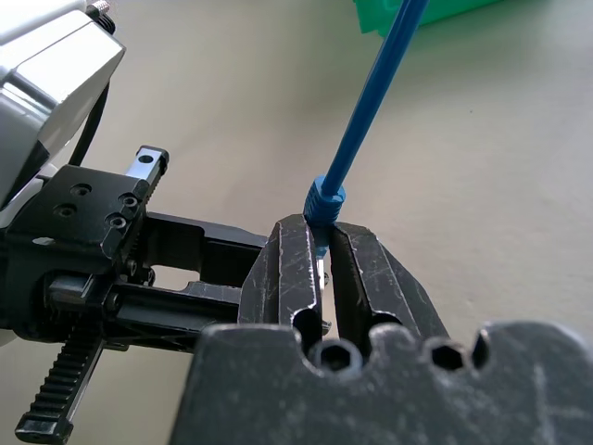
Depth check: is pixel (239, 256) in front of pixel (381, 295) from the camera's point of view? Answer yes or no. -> No
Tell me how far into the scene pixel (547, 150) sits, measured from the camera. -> 14.7 centimeters
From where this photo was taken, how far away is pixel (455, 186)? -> 15.3 centimeters
